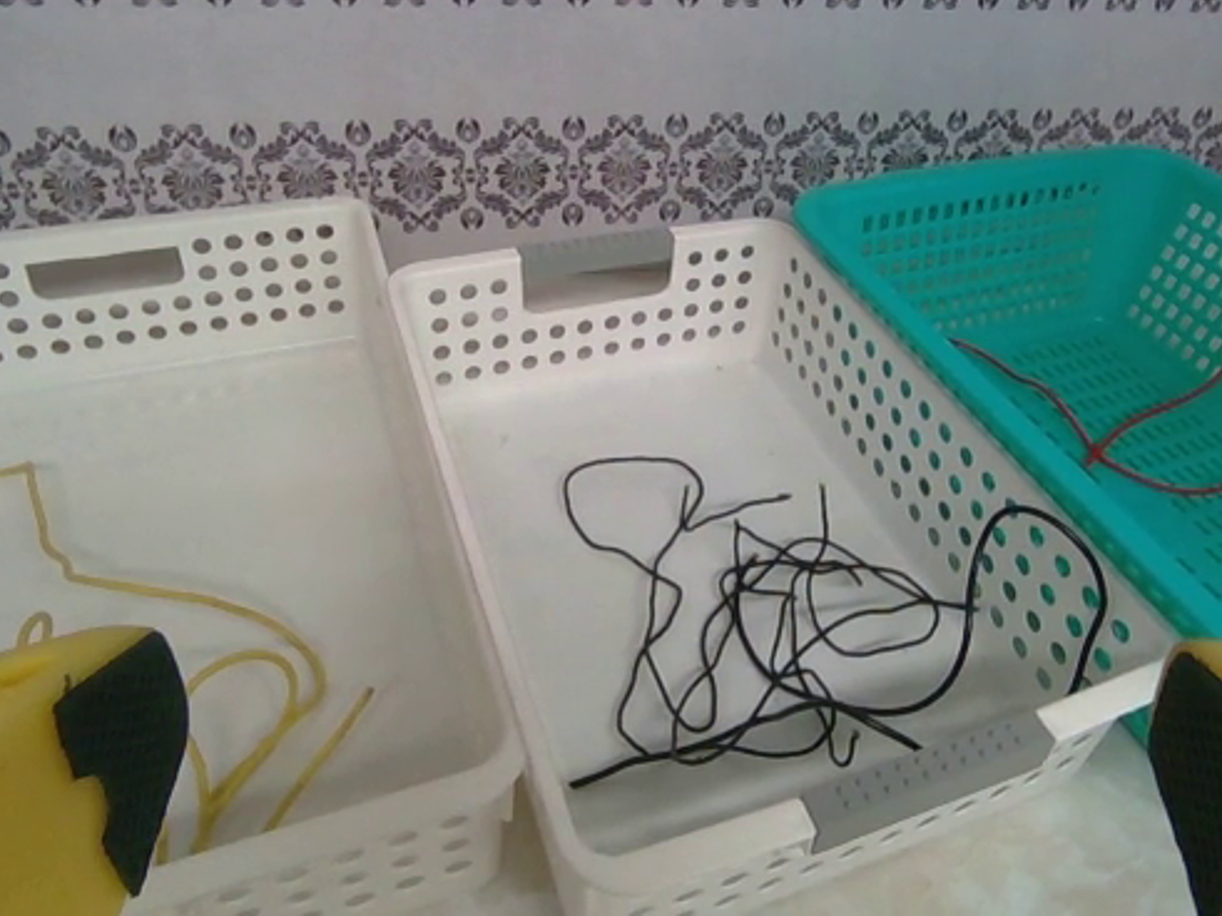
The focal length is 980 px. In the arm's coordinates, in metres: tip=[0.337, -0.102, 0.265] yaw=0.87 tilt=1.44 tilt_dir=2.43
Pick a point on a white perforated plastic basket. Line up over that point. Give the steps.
White perforated plastic basket: at (705, 344)
Going straight down, the gripper lands: below the image
Error right in the image ≈ 0.043 m
Error up in the image ≈ 0.380 m
Image right, in the arm's axes = (cos(yaw), sin(yaw)) = (cos(0.87), sin(0.87)) = (0.645, 0.764)
Image up, in the arm's axes = (-sin(yaw), cos(yaw)) = (-0.764, 0.645)
Move = error right * image right + error up * image up = 0.043 * (0.645, 0.764) + 0.380 * (-0.764, 0.645) = (-0.263, 0.278) m
Target = tip + move = (0.337, -0.102) + (-0.263, 0.278) = (0.074, 0.176) m
Length of the move = sqrt((-0.263)^2 + 0.278^2) = 0.383 m
Lined up already (within 0.02 m)? 0.383 >= 0.02, so no
